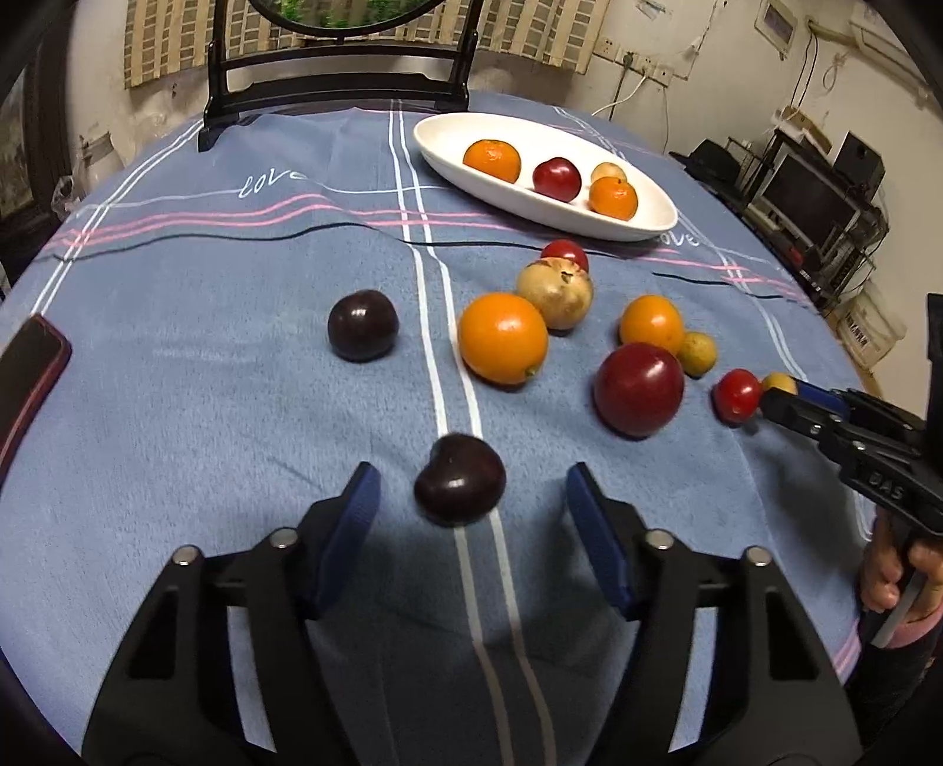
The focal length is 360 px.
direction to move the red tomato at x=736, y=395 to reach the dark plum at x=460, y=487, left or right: left
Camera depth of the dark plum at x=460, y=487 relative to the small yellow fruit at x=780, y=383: closer.
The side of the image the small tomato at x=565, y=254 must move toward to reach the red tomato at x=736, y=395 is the right.
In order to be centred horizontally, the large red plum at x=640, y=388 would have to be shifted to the left.
